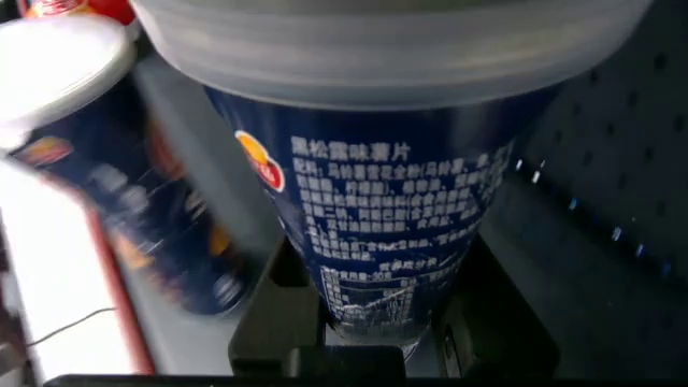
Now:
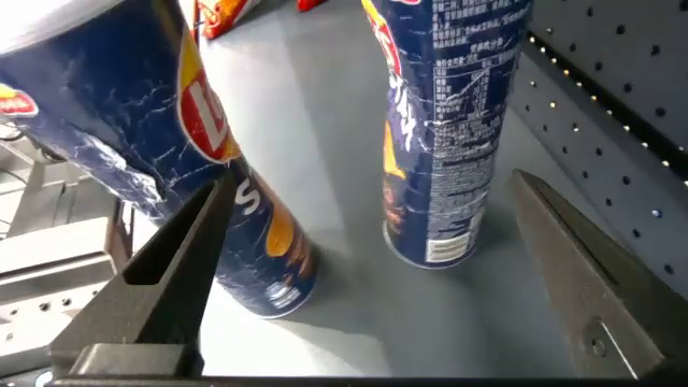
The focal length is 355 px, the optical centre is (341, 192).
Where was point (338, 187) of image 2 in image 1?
[242, 205]
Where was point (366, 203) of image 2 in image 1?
[268, 211]
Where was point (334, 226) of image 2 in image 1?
[247, 235]
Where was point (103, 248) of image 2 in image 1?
out of view
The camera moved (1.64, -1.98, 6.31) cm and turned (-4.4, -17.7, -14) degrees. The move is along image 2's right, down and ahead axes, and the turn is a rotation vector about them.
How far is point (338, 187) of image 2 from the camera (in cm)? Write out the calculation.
Same point in image 1: (242, 205)
Lens distortion: small
Corrected for the turn = (242, 205) rotated by (4.4, 17.7, 14) degrees = (356, 167)
Shift in y = 167 - 187 = -20 px
Pixels from centre = 167 - 192 = -25 px
Depth = (focal length · move down - pixels from centre · move ahead) / shift = (355 · (-1.98) - (-25) · 6.31) / (-20) = (-702.9 - (-157.75)) / (-20) = -545.15 / (-20) = 27.3 cm
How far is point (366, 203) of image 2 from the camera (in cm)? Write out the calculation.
Same point in image 1: (268, 211)
Lens distortion: small
Corrected for the turn = (268, 211) rotated by (4.4, 17.7, 14) degrees = (379, 179)
Shift in y = 179 - 203 = -24 px
Pixels from centre = 179 - 192 = -13 px
Depth = (focal length · move down - pixels from centre · move ahead) / shift = (355 · (-1.98) - (-13) · 6.31) / (-24) = (-702.9 - (-82.03)) / (-24) = -620.87 / (-24) = 25.9 cm
